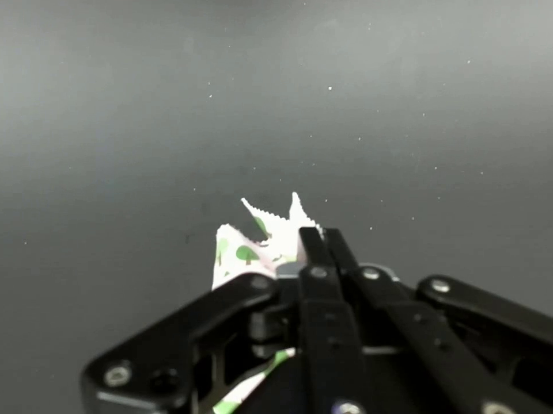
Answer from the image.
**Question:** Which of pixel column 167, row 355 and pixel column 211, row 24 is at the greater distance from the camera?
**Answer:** Pixel column 211, row 24

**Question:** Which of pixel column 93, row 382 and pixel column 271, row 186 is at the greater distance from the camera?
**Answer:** Pixel column 271, row 186

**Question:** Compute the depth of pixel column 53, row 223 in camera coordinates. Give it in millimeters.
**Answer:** 421 mm

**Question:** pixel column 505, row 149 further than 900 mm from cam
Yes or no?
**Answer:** No

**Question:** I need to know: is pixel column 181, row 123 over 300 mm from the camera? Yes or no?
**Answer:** Yes

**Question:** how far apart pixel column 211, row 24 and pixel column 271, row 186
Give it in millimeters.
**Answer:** 173 mm

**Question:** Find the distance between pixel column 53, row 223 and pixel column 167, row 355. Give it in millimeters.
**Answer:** 391 mm

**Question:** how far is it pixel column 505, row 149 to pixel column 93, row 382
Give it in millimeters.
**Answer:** 484 mm

